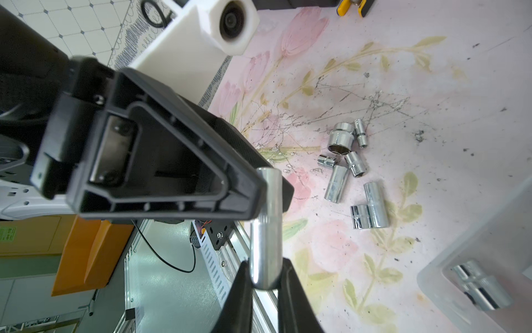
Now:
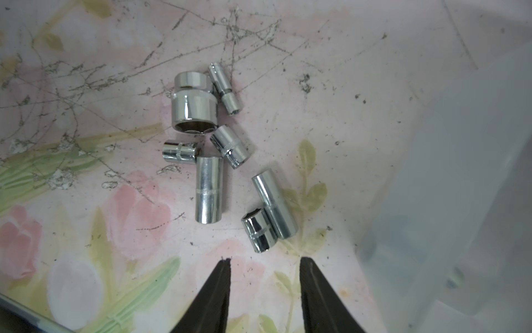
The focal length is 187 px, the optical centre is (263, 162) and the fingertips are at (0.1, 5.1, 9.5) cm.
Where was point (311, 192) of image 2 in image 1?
[407, 208]
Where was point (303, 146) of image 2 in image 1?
[408, 176]
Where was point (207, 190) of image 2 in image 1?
[333, 182]
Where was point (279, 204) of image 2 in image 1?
[377, 204]
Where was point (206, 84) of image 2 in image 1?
[350, 129]
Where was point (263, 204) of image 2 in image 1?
[367, 203]
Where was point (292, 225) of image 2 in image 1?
[384, 221]
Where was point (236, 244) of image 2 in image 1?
[342, 225]
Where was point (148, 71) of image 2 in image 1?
[321, 120]
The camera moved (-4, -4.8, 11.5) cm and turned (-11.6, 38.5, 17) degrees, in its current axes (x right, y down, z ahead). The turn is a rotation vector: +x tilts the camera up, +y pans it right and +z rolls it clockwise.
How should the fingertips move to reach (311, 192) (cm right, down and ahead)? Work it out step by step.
In image 1: (407, 208)
Lens distortion: small
Without the rotation = (407, 208) rotated by (11.6, -38.5, -17) degrees = (261, 145)
Parallax in x = 261 − 311 = -50 px
Pixels from centre = 261 − 263 = -2 px
Depth = (focal length × move right − pixels from centre × move ahead) / parallax = (187 × (-4) − (-2) × 11.5) / (-50) = (-748 − (-23)) / (-50) = -725 / (-50) = 14.5 cm
Right of the camera = (x − centre x) × depth / focal length = (311 − 263) × 14.5 / 187 = 3.7 cm
Down from the camera = (y − centre y) × depth / focal length = (192 − 162) × 14.5 / 187 = 2.3 cm
Offset = (right, down, depth) − fingertips = (3.7, 2.3, 14.5) − (0.1, 5.1, 9.5) = (3.6, -2.8, 5.0) cm
Between the fingers? no
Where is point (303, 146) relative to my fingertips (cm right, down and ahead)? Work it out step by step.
In image 1: (408, 176)
Lens distortion: small
Without the rotation = (408, 176) rotated by (11.6, -38.5, -17) degrees = (256, 120)
Parallax in x = 256 − 303 = -47 px
Pixels from centre = 256 − 263 = -7 px
Depth = (focal length × move right − pixels from centre × move ahead) / parallax = (187 × (-4) − (-7) × 11.5) / (-47) = (-748 − (-80.5)) / (-47) = -667.5 / (-47) = 14.2 cm
Right of the camera = (x − centre x) × depth / focal length = (303 − 263) × 14.2 / 187 = 3.0 cm
Down from the camera = (y − centre y) × depth / focal length = (146 − 162) × 14.2 / 187 = -1.2 cm
Offset = (right, down, depth) − fingertips = (3.0, -1.2, 14.2) − (0.1, 5.1, 9.5) = (2.9, -6.3, 4.7) cm
Between the fingers? no
